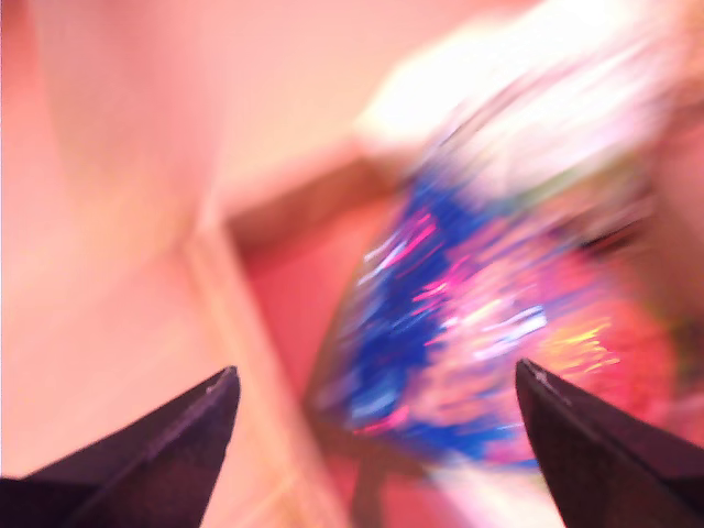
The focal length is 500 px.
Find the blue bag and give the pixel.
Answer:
(462, 342)

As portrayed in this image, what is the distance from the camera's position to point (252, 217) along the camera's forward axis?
0.790 ft

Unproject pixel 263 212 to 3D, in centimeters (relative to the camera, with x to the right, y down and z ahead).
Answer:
(-4.7, -2.8, 24.4)

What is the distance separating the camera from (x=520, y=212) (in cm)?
23.2

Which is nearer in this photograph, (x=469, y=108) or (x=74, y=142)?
(x=469, y=108)

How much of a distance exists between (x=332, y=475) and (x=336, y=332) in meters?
0.071

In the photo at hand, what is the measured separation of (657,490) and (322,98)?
9.00 inches

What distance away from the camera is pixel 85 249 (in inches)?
11.13

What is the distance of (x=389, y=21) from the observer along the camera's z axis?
0.282 meters

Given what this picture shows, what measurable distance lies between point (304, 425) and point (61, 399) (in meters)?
0.123

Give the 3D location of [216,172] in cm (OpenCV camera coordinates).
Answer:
(-7.0, -4.8, 24.4)

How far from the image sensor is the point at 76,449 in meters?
0.242

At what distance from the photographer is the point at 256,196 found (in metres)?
0.240

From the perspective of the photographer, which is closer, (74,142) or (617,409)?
(617,409)

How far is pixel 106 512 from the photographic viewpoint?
3.06 inches

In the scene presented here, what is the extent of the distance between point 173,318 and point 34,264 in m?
0.087

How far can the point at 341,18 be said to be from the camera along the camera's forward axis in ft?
0.940
